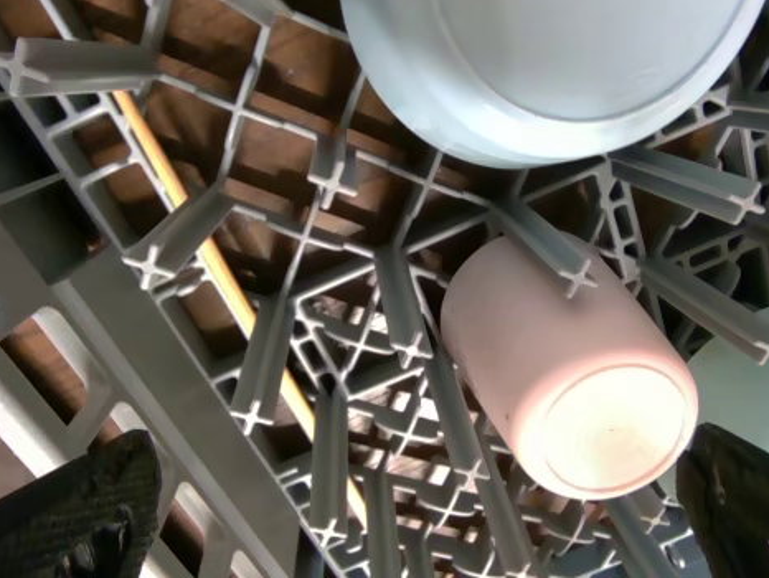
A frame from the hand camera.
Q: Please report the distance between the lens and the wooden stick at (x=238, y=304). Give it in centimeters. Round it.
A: 23cm
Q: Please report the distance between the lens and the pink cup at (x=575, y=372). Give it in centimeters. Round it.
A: 15cm
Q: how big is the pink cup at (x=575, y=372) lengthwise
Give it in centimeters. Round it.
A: 10cm
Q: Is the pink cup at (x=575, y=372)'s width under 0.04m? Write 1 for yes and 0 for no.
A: 0
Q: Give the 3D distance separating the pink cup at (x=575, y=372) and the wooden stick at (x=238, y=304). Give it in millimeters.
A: 142mm
